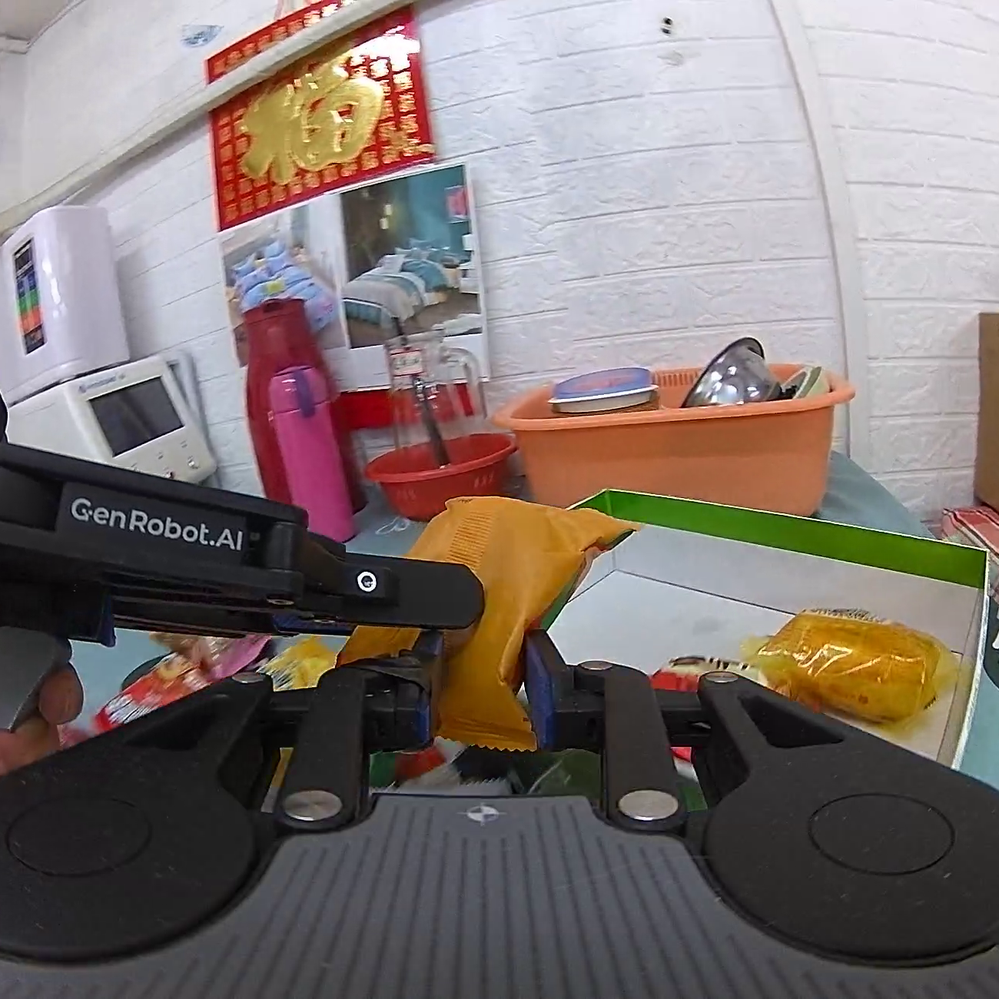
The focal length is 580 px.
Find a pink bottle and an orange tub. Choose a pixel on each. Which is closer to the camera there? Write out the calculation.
Pink bottle: pixel (299, 417), depth ≈ 56.1 cm
Orange tub: pixel (760, 456), depth ≈ 40.7 cm
Comparison: 40.7 < 56.1
Closer: orange tub
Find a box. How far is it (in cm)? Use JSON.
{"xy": [709, 577], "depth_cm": 36.1}
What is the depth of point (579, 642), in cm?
34.8
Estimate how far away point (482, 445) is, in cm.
68.0
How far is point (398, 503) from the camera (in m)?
0.631
